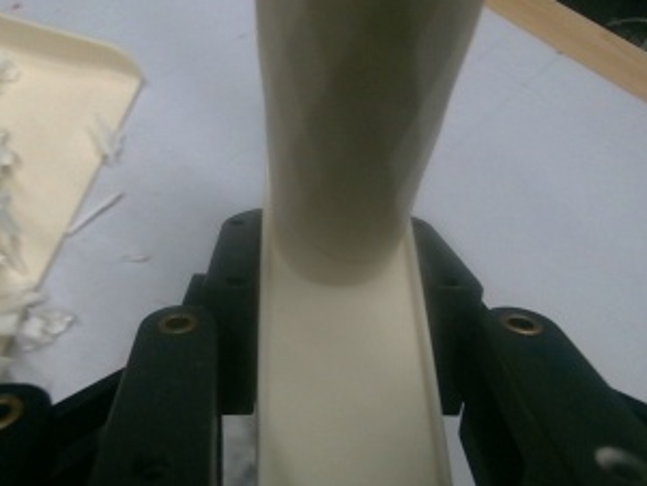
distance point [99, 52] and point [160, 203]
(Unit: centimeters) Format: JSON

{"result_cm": 9.4}

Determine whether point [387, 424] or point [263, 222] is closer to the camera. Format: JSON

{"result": "point [387, 424]"}

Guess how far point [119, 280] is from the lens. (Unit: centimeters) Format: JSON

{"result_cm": 15.7}

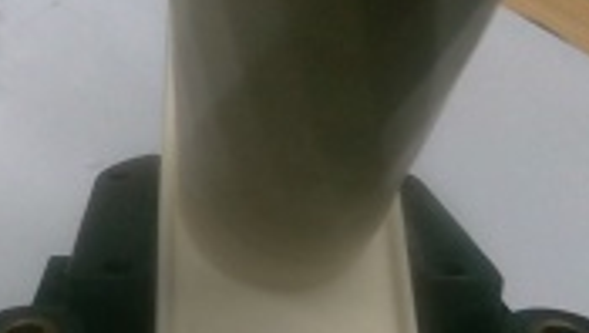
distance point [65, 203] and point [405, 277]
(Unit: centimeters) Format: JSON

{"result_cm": 15.8}

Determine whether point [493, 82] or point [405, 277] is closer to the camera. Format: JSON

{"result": "point [405, 277]"}

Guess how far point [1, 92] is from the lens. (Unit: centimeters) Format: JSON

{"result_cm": 24.0}

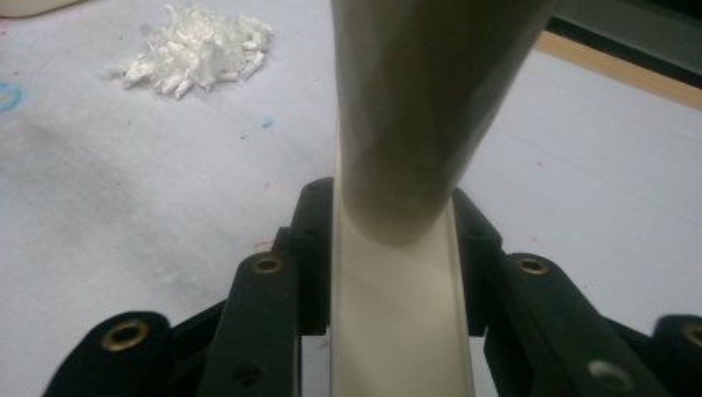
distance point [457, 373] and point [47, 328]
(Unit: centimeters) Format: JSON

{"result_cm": 20.0}

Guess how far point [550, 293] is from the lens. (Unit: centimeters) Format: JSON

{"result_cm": 6.5}

